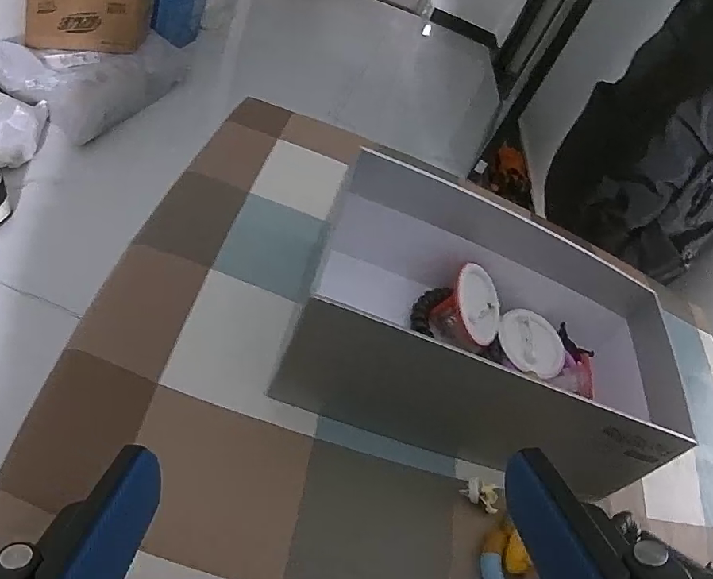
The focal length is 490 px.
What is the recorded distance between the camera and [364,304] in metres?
0.237

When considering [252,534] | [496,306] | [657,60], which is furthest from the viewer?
[657,60]

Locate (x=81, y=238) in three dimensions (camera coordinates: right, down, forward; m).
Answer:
(-0.444, -0.090, 0.704)

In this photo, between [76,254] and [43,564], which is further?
[76,254]

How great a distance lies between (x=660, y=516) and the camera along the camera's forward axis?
0.216 metres

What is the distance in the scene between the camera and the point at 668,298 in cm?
37.3

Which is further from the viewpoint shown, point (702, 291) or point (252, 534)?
point (702, 291)

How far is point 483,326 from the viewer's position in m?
0.235

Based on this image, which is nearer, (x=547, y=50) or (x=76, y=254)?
(x=76, y=254)

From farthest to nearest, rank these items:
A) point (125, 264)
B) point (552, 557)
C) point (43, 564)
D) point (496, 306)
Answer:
point (496, 306) → point (125, 264) → point (552, 557) → point (43, 564)

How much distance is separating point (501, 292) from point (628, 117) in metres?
0.433

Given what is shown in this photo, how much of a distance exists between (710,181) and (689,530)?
39.3cm

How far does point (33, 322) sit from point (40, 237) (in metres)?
0.169

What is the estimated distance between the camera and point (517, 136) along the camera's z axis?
1.366 meters

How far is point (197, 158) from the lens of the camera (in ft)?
0.865

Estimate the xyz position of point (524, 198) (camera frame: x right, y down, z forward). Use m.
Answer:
(0.417, -0.228, 1.156)

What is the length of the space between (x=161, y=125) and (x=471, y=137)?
897mm

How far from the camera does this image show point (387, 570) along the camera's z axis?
0.157 metres

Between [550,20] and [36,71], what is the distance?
179.8cm

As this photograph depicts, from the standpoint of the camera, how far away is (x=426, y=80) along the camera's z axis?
1598 millimetres

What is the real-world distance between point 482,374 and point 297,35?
1.643 meters

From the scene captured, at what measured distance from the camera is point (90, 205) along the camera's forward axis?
29.66 inches

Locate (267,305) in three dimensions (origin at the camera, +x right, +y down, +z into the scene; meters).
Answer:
(-0.040, 0.007, 0.215)
